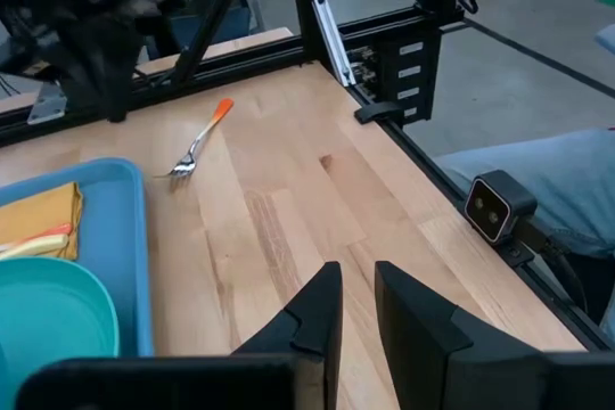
Left of the end effector or right of it, where's the fork? Tell me briefly. Answer: Going by the photo, left.
Left of the end effector or right of it, where's the tray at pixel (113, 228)? Tell me briefly. Answer: Going by the photo, left.
Moving forward 60 cm along where it's aimed, does the hand stay short of the tray? True or false? Answer: false
fingertips to the fork, forward component along the tool axis only? Answer in cm. A rough figure will do. Tell me briefly. Answer: 33 cm from the fingertips.
